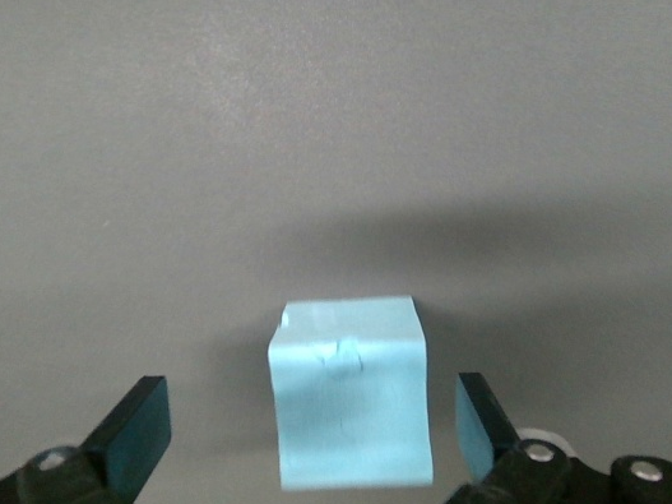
Input: Could you tell me how long the light blue block @ 346,357 is in the real world?
(1) 8.1 centimetres
(2) 43.7 centimetres
(3) 24.9 centimetres
(4) 14.2 centimetres
Output: (1)
Input: Measure the width of the light blue block @ 346,357 from the image.
(1) 8.6 centimetres
(2) 2.2 centimetres
(3) 5.5 centimetres
(4) 3.5 centimetres
Output: (3)
